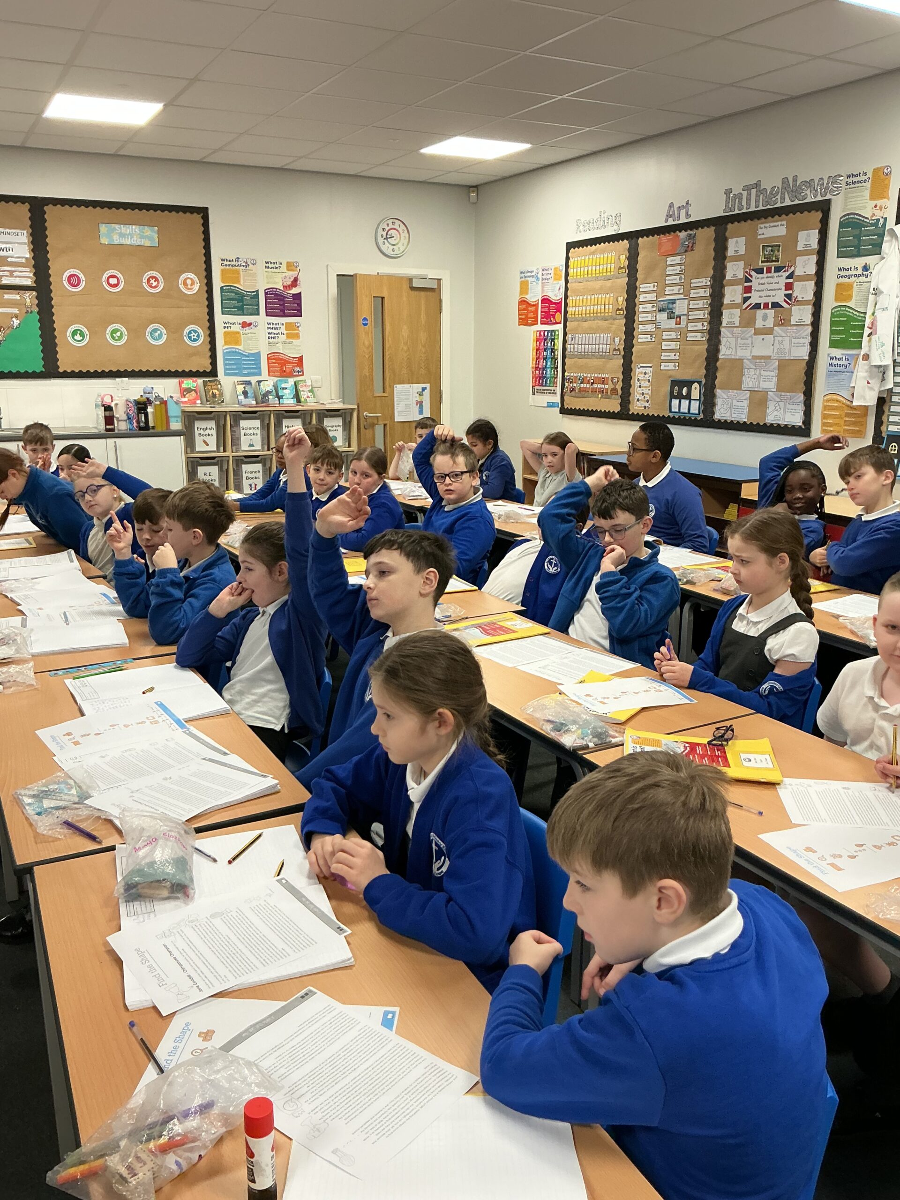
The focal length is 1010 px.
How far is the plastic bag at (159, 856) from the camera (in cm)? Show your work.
Edges: (153, 812), (153, 899)
Actual span ≈ 14.2 cm
Apparent span = 899 − 812 = 87 px
Depth = focal length × actual span ÷ apparent span = 1010 × 14.2 ÷ 87 = 164.9 cm
